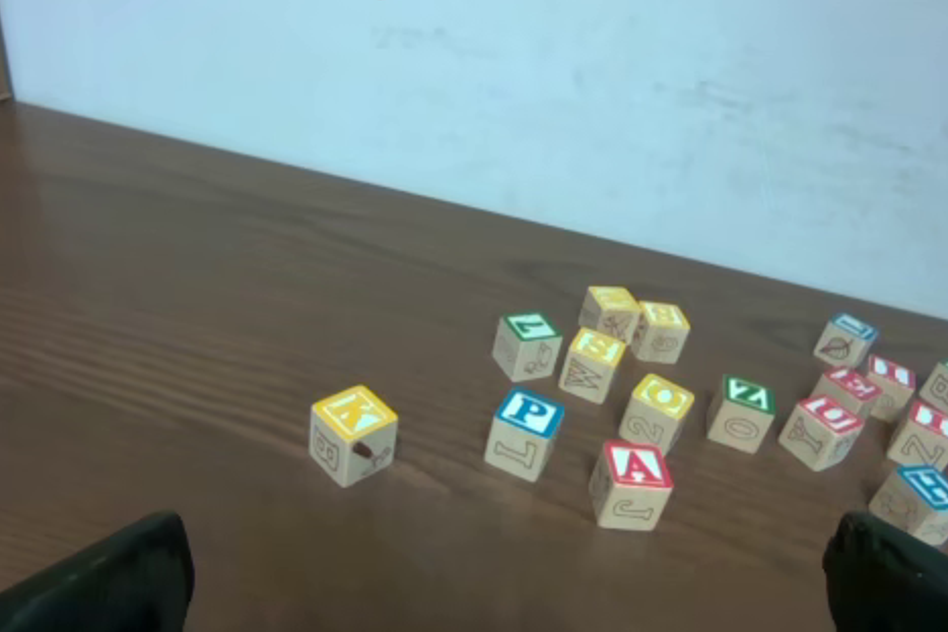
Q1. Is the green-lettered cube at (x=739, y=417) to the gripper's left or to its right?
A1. Right

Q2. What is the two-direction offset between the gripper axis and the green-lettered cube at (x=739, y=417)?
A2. 13.5 centimeters right and 14.5 centimeters down

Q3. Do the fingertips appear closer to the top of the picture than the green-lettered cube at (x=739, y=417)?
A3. No

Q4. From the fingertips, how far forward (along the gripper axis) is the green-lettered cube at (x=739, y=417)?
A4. 24.4 centimeters

